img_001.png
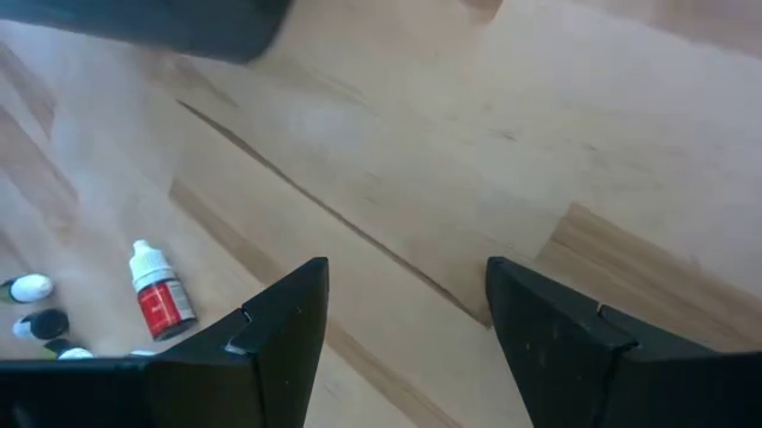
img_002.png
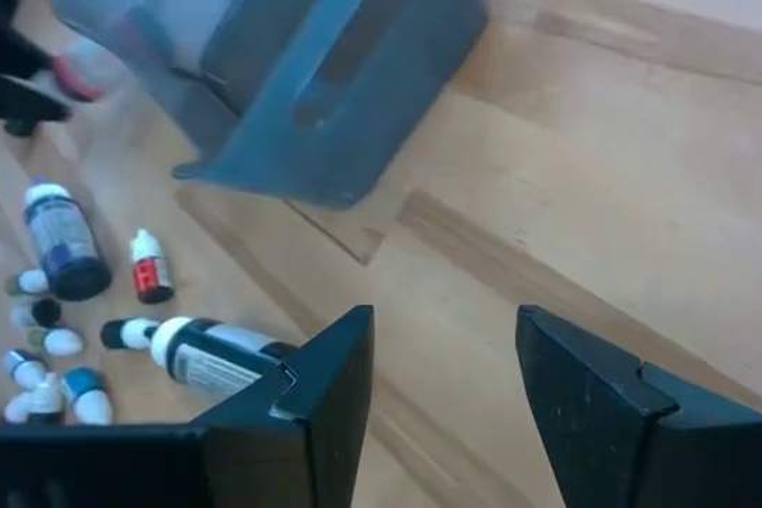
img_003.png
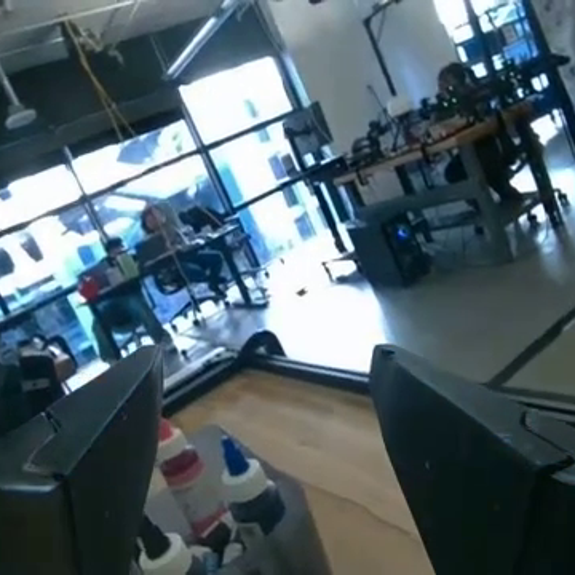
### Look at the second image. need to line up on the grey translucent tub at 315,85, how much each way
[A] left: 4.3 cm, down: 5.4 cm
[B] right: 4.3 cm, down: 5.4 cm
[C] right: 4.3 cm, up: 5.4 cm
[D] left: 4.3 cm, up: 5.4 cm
D

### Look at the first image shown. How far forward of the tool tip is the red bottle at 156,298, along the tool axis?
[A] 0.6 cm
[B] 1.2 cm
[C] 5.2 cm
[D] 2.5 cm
C

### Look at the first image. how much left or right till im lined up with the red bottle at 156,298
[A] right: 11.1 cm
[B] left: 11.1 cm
B

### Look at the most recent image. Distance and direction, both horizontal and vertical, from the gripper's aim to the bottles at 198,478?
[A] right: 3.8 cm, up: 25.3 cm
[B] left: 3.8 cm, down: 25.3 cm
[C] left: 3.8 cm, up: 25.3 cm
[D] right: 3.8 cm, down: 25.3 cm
B

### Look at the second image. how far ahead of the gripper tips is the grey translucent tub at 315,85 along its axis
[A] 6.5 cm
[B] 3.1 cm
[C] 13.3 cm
A

